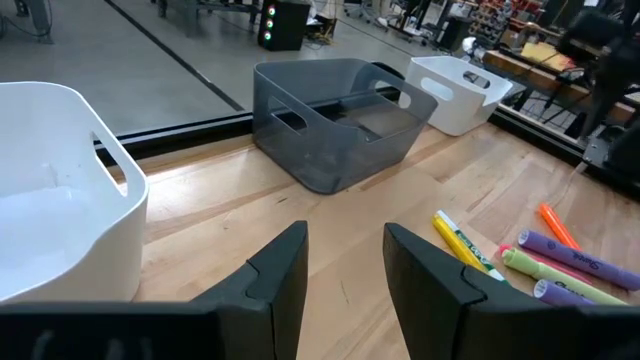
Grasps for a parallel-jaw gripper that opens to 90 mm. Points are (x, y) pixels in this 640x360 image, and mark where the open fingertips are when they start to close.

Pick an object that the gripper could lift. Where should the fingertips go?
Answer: [[429, 244], [468, 230]]

